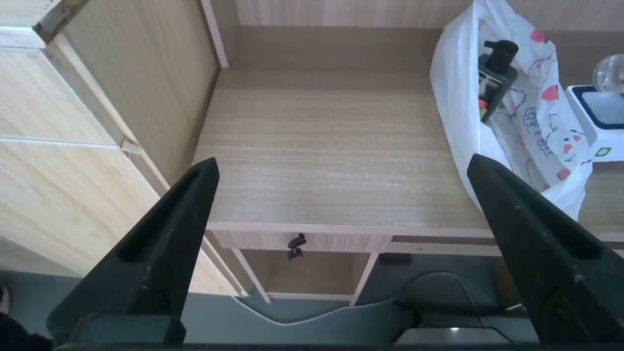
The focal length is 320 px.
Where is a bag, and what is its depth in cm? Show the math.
Position in the image: (533, 139)
Edges: (447, 137), (565, 96)
Apparent span = sqrt((565 - 447)^2 + (137 - 96)^2) = 125 px
Real span: about 16.5 cm
Depth = focal length * real span / apparent span = 320 * 16.5 / 125 = 42.2 cm
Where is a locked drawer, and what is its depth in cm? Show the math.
Position in the image: (250, 240)
Edges: (218, 240), (388, 244)
Apparent span = sqrt((388 - 218)^2 + (244 - 240)^2) = 170 px
Real span: about 28.0 cm
Depth = focal length * real span / apparent span = 320 * 28.0 / 170 = 52.7 cm
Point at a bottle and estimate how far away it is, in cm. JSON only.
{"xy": [497, 73], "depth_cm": 45.7}
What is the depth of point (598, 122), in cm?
45.0
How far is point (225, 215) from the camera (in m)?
0.437
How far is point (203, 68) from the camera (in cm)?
54.6
